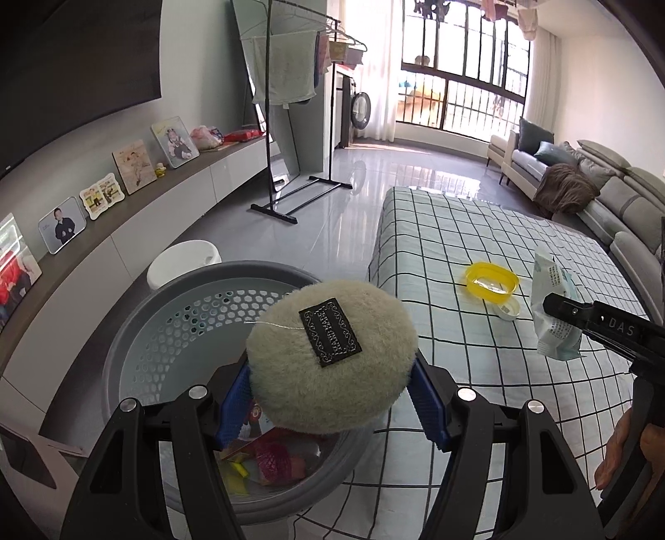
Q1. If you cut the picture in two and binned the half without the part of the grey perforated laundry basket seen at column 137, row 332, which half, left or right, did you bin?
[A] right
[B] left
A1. A

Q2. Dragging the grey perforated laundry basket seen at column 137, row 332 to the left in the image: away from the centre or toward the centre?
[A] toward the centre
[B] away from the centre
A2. B

